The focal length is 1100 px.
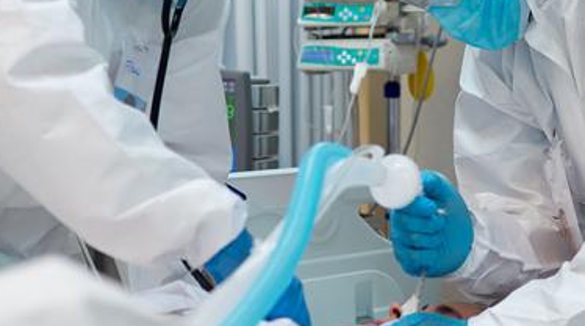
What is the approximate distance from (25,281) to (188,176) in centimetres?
75

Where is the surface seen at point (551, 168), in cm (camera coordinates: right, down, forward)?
(46, 1, 194)

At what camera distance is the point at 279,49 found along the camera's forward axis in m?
3.13

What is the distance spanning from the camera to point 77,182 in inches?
53.1

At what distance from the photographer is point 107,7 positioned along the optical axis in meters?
1.86

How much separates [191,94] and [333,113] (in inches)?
41.4

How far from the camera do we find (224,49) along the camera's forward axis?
305 centimetres

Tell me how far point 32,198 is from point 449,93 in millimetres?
1469

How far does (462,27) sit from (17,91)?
741mm

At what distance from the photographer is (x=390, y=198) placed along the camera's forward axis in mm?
1390

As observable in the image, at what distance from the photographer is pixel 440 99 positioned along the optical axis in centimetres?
288

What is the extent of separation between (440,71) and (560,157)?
3.27 feet

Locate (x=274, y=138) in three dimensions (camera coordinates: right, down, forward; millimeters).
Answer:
(-43, -61, 2774)

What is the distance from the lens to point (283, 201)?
2.19 meters

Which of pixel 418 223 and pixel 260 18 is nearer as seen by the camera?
pixel 418 223

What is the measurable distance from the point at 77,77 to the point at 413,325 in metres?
0.59

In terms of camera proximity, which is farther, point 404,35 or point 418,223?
point 404,35

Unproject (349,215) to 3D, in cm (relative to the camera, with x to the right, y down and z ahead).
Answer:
(11, 10, 215)

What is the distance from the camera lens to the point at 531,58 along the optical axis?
188 cm

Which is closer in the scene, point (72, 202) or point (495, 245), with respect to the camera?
point (72, 202)

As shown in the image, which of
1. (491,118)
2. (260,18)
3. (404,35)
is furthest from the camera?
(260,18)

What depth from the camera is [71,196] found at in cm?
136

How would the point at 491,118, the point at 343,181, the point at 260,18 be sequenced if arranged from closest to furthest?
the point at 343,181 < the point at 491,118 < the point at 260,18
